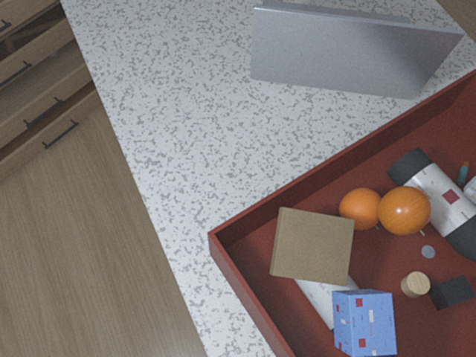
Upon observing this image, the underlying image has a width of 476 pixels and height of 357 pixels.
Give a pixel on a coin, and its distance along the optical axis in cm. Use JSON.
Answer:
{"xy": [428, 251], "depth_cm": 76.5}

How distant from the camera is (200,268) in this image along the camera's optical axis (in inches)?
29.39

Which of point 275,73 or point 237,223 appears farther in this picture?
point 275,73

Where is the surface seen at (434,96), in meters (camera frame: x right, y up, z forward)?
(0.356, 0.149, 0.774)

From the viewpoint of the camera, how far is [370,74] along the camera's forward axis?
84.7cm

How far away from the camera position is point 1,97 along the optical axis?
1.65 meters

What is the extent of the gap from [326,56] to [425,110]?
0.21m

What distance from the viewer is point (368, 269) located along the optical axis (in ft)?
2.46

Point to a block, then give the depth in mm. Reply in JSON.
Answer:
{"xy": [451, 292], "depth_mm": 690}

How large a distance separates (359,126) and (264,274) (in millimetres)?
371

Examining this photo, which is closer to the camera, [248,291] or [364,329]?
[364,329]

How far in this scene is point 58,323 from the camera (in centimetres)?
140.9

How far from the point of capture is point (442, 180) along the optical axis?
0.75m

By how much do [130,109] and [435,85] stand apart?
66.0cm

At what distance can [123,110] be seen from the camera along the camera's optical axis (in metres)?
0.89

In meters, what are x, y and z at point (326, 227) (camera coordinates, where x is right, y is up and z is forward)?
(0.133, -0.073, 0.644)

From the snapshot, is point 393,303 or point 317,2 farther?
point 317,2

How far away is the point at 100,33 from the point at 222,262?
2.076 feet

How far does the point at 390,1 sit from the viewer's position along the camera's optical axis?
1.05 meters
